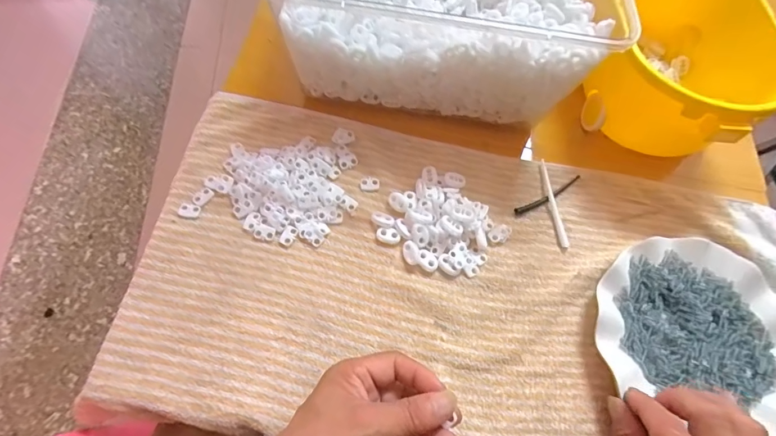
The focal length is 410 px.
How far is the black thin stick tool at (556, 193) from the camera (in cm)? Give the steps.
Opposite edges: (514, 213), (580, 177)
True size across the line of sight ≈ 7.5 cm
Apparent size = √((580 − 514)² + (213 − 177)²) = 75 px
Depth = focal length × true size ÷ apparent size = 410 × 7.5 ÷ 75 = 41.0 cm
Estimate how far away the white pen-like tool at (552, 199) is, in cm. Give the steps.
Opposite edges: (540, 160), (566, 249)
True size across the line of sight ≈ 9.1 cm
Apparent size = √((566 − 540)² + (249 − 160)²) = 93 px
Depth = focal length × true size ÷ apparent size = 410 × 9.1 ÷ 93 = 40.1 cm
